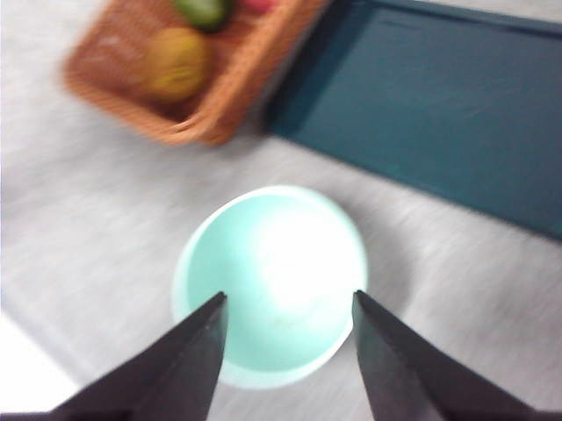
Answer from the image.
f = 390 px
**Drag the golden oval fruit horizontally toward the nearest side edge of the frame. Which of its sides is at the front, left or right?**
Left.

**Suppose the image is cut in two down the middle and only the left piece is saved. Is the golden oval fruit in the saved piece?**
Yes.

